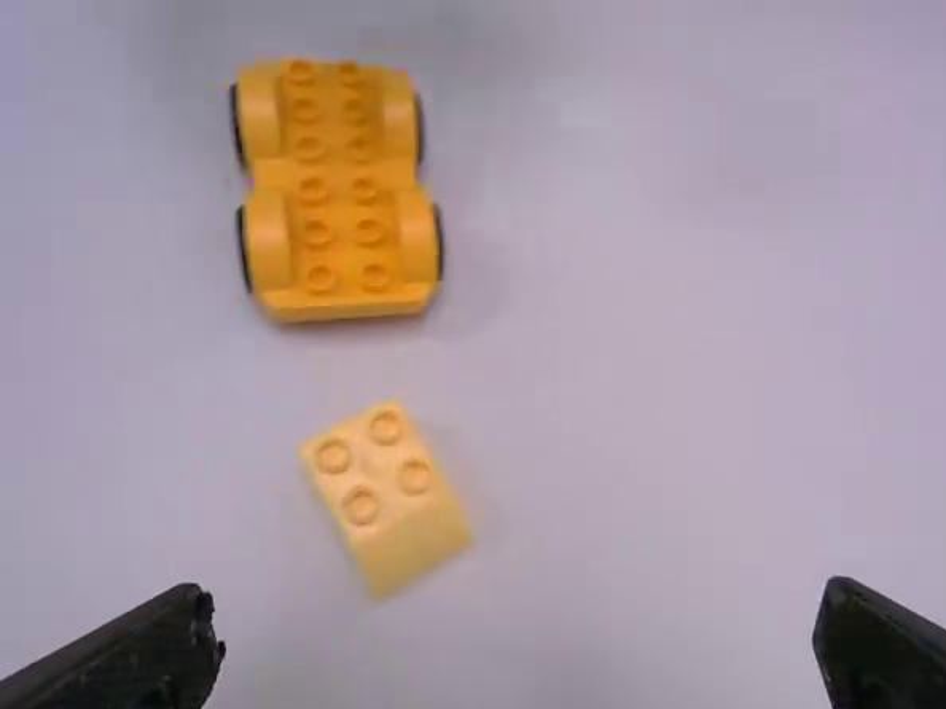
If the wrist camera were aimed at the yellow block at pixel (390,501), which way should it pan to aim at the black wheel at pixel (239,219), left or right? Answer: left
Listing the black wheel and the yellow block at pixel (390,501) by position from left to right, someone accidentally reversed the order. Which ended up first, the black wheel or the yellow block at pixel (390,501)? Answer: the yellow block
